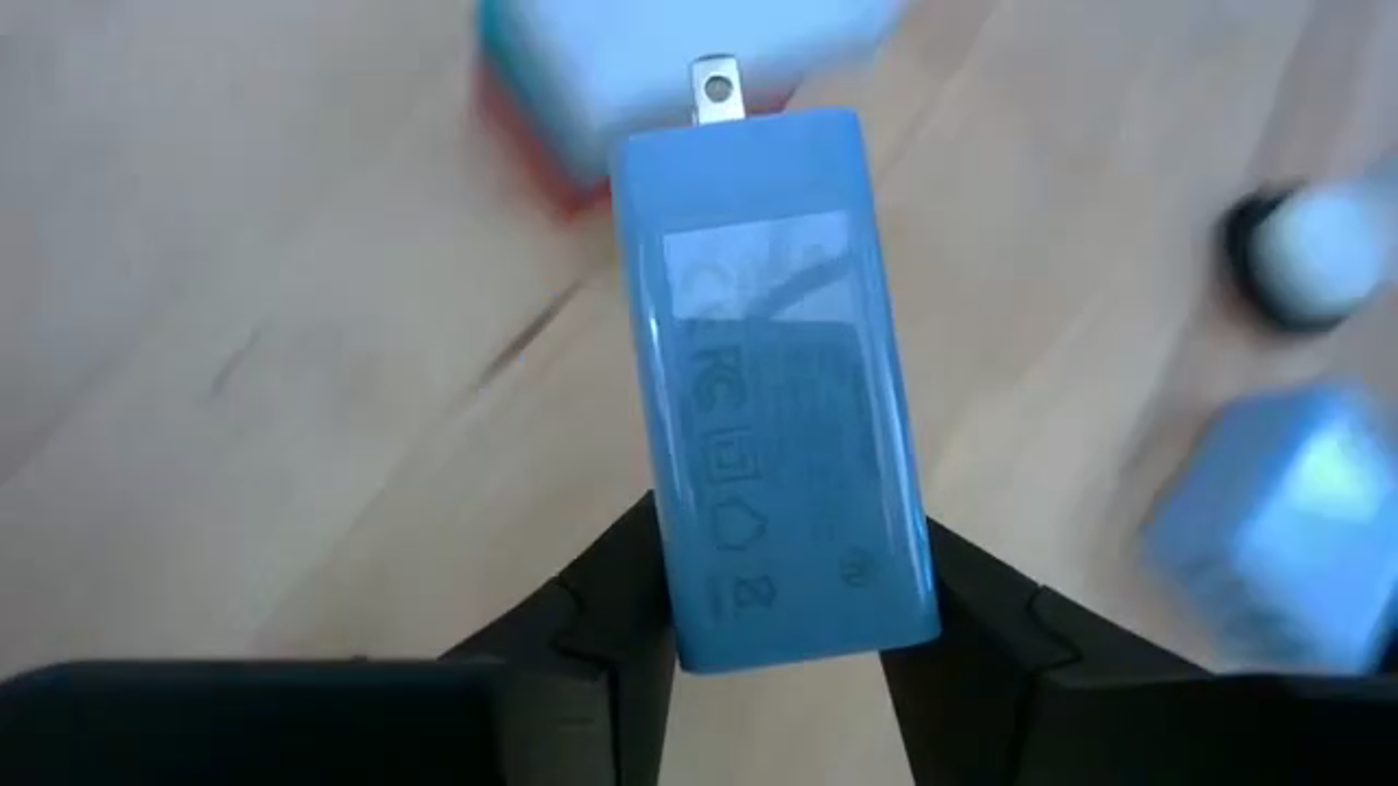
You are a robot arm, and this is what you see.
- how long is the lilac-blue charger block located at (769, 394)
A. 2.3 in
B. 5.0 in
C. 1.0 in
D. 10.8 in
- A.
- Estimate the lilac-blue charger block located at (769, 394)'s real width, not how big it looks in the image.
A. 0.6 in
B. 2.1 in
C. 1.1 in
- C.
